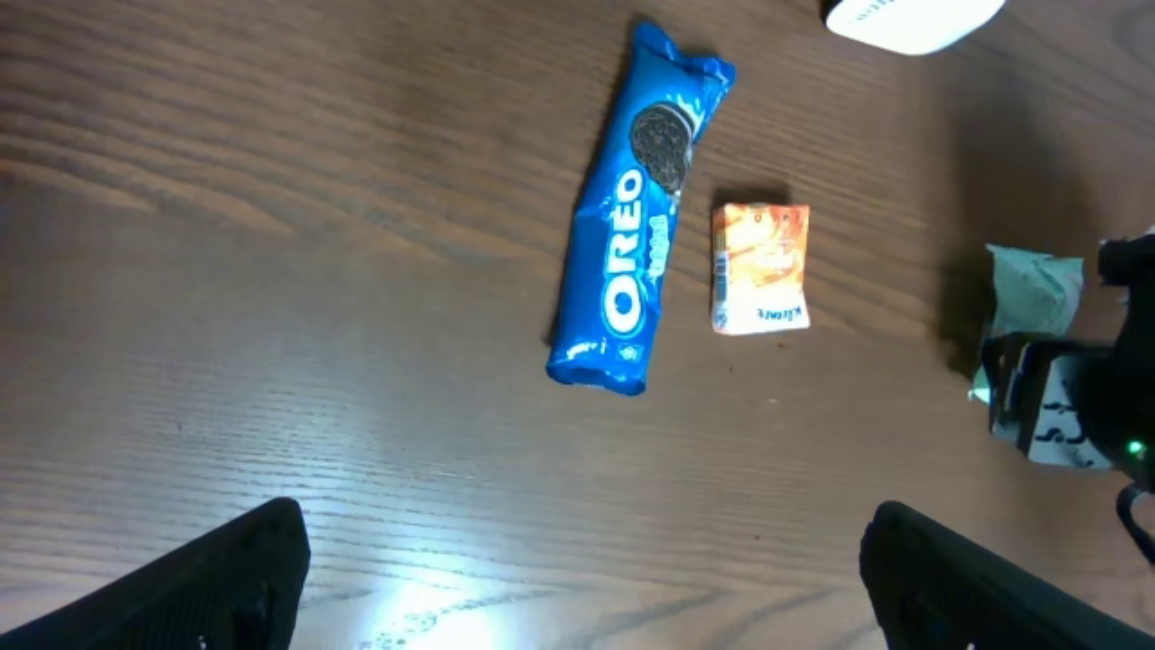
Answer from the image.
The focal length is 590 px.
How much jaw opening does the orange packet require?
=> 5.2 cm
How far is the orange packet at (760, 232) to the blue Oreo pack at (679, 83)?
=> 9.2 cm
